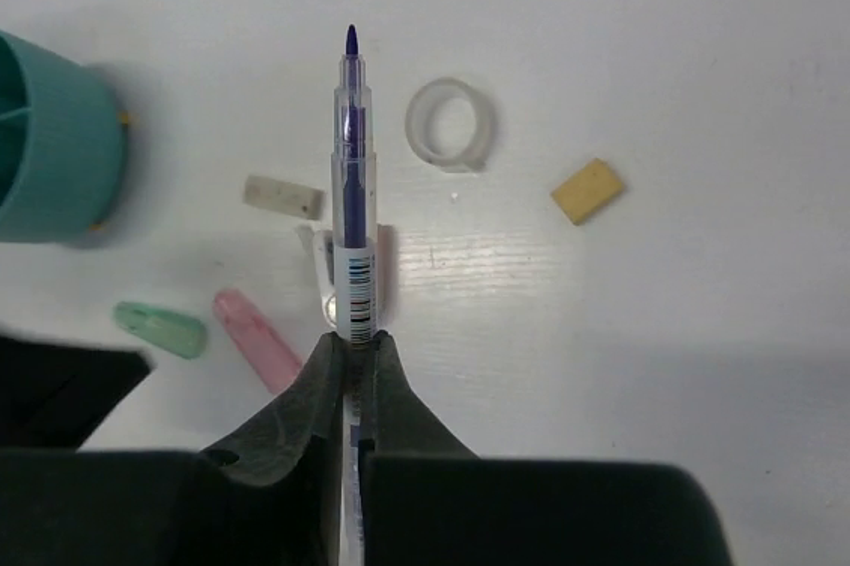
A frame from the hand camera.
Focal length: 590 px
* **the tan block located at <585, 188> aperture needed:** 3 cm
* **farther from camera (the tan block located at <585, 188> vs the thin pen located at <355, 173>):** The tan block
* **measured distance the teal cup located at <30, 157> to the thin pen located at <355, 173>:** 33 cm
